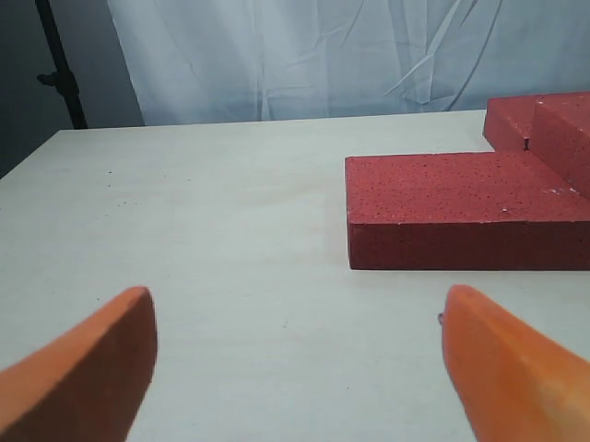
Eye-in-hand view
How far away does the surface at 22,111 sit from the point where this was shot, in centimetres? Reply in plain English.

Looking through the camera, the surface at 22,111 is about 95.4 centimetres away.

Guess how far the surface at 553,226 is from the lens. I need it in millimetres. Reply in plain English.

In this image, the depth of the surface at 553,226 is roughly 361 millimetres.

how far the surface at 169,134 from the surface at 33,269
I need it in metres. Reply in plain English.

Straight-line distance, the surface at 169,134 to the surface at 33,269: 0.325 metres.

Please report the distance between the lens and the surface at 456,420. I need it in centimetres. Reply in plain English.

Looking through the camera, the surface at 456,420 is about 28.5 centimetres away.

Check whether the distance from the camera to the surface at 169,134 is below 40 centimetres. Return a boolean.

false

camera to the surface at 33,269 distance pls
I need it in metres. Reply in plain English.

The distance between the lens and the surface at 33,269 is 0.447 metres.

